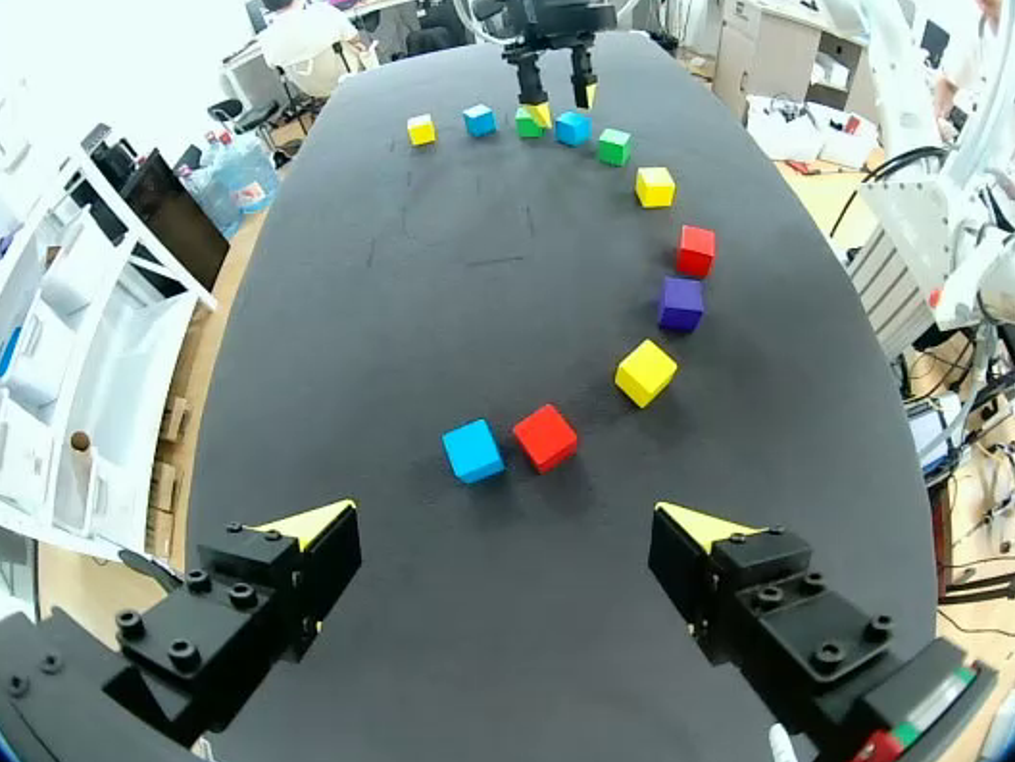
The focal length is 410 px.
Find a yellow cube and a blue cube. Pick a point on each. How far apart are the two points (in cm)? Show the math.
Yellow cube: pixel (644, 372), depth ≈ 26.1 cm
Blue cube: pixel (470, 447), depth ≈ 25.5 cm
Gap across the image ≈ 12.6 cm
Depth gap = 26.1 - 25.5 = 0.6 cm
Total distance = √(gap across the image² + depth gap²) = √(12.6² + 0.6²) = 12.6 cm
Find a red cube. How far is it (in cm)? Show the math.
Position in the image: (546, 437)
Edges: (531, 414), (561, 460)
Apparent size = √((561 - 531)² + (460 - 414)²) = 55 px
Physical size ≈ 3.6 cm
Distance = focal length · physical size / apparent size = 410 · 3.6 / 55 = 26.8 cm
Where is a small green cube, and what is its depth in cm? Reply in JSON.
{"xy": [614, 141], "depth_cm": 38.7}
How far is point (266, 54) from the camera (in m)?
1.388
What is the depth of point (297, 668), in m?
0.212
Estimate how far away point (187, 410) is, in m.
1.248
